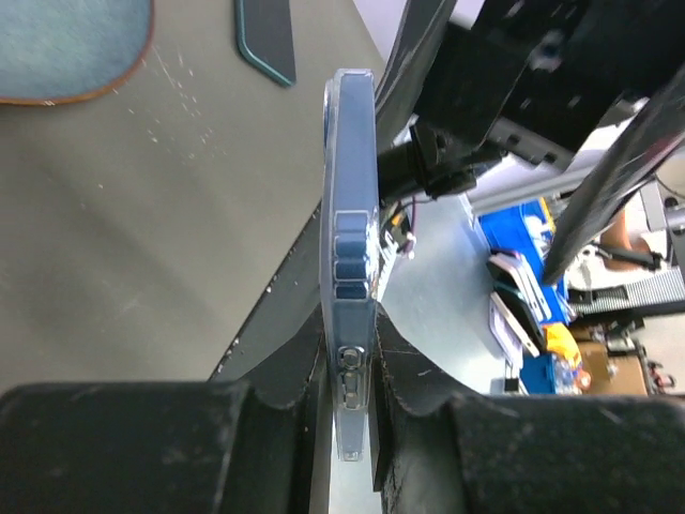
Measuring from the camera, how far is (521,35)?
0.616 feet

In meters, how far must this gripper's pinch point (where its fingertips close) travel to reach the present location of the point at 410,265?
0.41

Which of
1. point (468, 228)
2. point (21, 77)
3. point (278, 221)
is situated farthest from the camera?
point (468, 228)

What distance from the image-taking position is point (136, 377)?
0.24 meters

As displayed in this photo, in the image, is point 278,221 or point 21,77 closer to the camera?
point 21,77

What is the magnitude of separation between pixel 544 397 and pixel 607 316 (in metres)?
5.24

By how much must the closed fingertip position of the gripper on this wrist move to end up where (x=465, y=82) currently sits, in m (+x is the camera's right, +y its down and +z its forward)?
(0.055, -0.103, 0.051)

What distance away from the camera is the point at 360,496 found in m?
0.36

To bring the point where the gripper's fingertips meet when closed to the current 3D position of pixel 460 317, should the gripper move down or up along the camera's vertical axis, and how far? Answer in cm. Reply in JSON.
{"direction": "down", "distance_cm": 7.5}

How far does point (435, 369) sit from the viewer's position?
0.282 feet

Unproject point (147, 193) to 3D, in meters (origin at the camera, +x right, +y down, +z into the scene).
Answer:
(-0.129, -0.041, 0.268)

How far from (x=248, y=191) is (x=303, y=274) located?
8.7 centimetres

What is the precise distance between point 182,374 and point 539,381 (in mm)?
2704

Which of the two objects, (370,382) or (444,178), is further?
(444,178)

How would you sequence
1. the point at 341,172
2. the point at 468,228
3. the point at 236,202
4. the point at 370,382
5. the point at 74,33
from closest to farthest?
1. the point at 341,172
2. the point at 370,382
3. the point at 74,33
4. the point at 236,202
5. the point at 468,228

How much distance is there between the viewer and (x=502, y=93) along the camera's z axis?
0.641 ft

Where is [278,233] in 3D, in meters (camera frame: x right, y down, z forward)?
(-0.060, -0.020, 0.361)

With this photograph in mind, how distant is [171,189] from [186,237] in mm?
34

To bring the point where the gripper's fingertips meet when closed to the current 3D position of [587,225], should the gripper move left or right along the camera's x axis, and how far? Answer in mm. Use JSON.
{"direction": "right", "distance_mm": 81}

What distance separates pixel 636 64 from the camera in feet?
0.55

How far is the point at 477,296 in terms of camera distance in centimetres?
74.7

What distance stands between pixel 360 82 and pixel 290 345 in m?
0.07

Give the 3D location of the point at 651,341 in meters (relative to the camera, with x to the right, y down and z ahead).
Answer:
(3.442, 0.946, 4.693)

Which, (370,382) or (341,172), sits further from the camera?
(370,382)

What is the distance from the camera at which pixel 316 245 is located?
1.306 ft

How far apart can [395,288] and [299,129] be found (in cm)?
21.5

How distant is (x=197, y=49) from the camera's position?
0.33 metres
